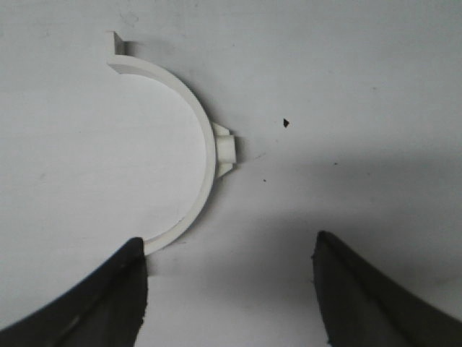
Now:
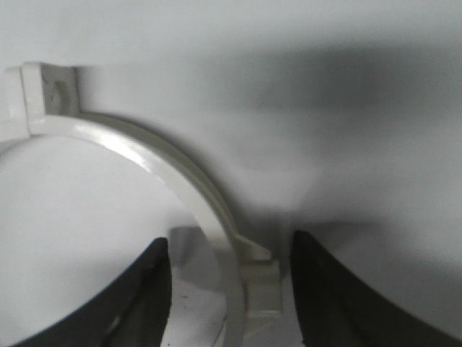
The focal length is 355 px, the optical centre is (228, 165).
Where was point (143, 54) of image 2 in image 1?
out of view
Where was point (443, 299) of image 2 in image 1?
out of view
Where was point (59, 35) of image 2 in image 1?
out of view
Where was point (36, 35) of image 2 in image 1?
out of view
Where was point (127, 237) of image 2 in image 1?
out of view
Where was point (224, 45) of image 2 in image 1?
out of view
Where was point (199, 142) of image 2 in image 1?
out of view
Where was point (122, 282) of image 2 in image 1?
on the gripper
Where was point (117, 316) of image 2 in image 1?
on the gripper
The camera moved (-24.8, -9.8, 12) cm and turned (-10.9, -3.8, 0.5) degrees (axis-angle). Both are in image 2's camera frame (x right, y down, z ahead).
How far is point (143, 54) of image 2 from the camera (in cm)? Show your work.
Match in image 1: out of view, so can't triangulate
Depth by eye ~ 12.0 cm
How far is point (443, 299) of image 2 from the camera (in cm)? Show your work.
Match in image 1: out of view, so can't triangulate
Depth by eye ~ 12.3 cm
